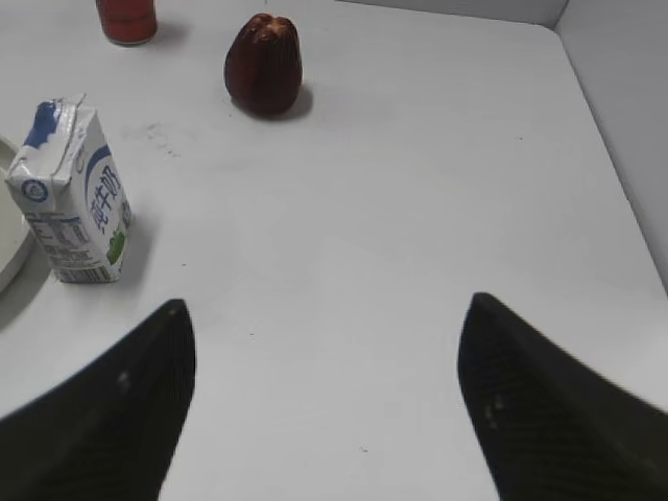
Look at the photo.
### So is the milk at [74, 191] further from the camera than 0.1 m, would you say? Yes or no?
Yes

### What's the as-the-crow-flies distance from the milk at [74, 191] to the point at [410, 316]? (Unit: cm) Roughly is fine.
Roughly 24 cm

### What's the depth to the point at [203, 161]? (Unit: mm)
Roughly 450 mm

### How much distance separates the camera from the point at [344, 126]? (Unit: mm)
Roughly 497 mm

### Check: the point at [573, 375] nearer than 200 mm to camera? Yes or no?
Yes

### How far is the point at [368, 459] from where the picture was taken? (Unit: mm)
Roughly 315 mm

